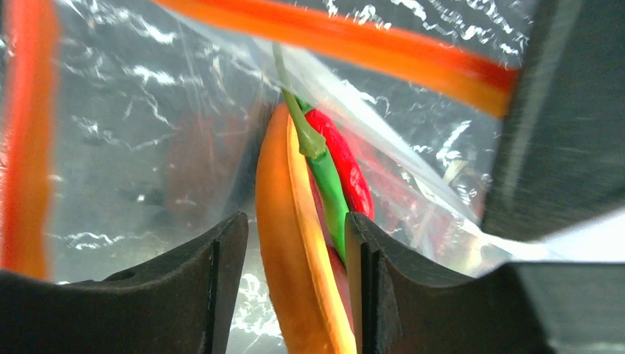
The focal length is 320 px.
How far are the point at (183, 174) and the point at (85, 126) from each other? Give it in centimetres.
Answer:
7.6
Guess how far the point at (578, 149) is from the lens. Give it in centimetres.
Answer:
6.5
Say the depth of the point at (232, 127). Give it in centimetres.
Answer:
28.6
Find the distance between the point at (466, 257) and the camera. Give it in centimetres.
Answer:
47.3
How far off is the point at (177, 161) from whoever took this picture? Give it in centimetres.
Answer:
26.3
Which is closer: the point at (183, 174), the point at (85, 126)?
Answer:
point at (85, 126)
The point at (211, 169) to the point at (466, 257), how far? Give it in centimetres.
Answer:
39.1
